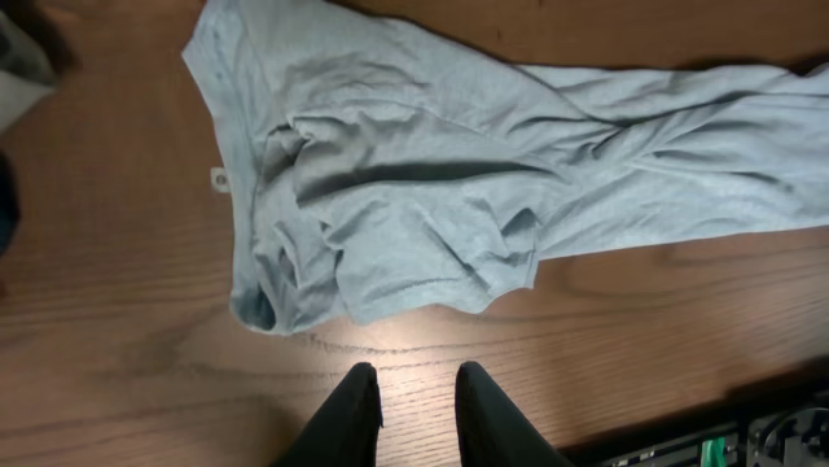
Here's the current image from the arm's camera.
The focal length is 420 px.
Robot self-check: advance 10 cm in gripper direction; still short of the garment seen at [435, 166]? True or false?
true
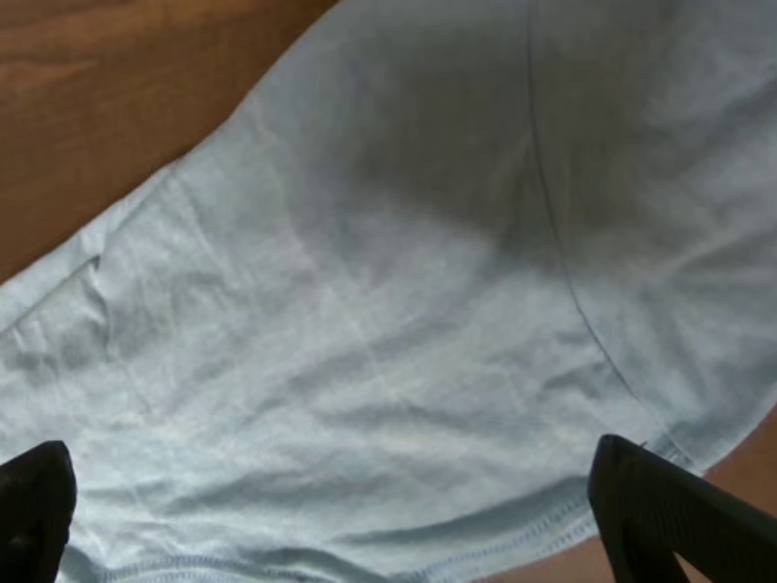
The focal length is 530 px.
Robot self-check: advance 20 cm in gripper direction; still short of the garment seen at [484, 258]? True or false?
false
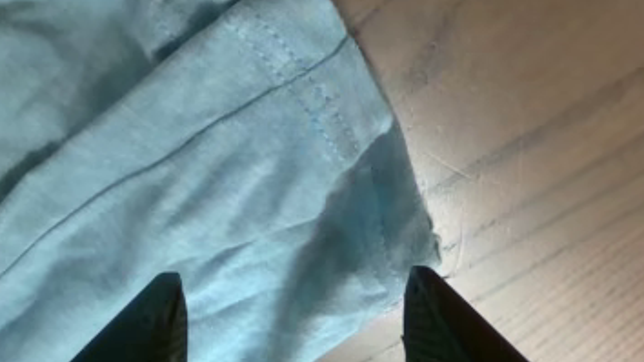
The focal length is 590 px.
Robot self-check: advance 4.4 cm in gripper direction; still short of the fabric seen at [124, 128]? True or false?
true
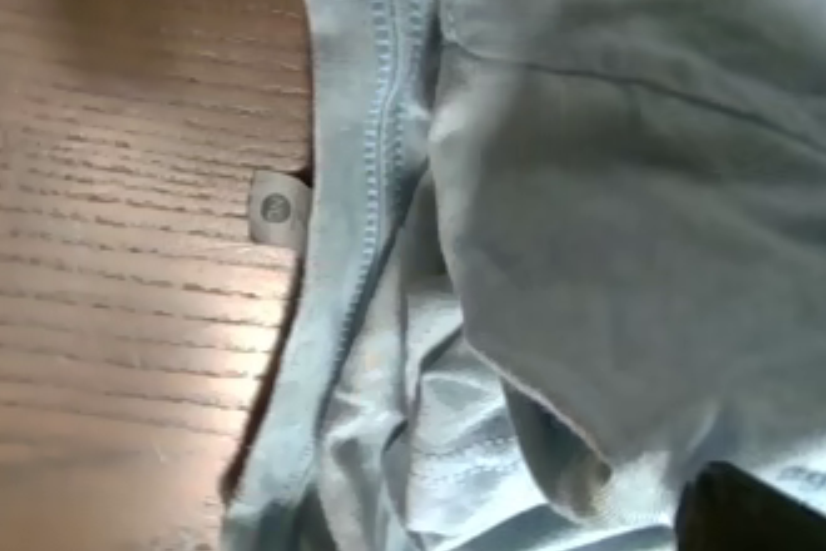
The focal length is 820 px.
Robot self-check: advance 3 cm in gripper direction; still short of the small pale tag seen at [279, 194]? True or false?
true
